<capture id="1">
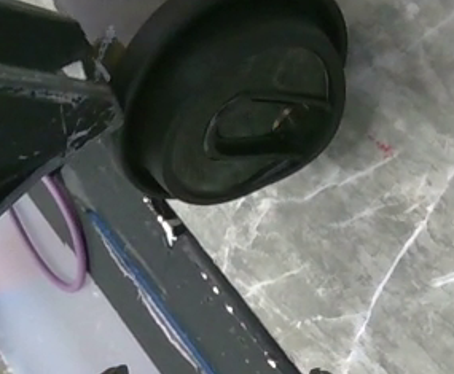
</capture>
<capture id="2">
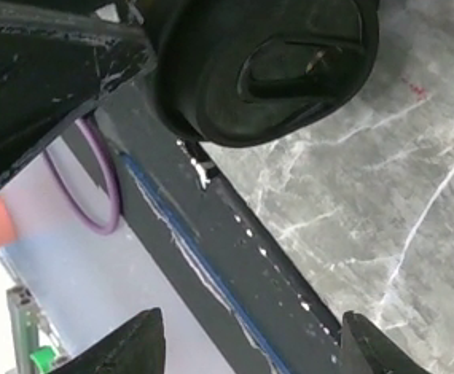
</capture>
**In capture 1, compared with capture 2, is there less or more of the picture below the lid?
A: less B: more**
A

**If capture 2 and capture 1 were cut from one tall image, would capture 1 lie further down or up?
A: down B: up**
B

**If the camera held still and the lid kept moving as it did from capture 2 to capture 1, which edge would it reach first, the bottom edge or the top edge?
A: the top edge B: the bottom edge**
B

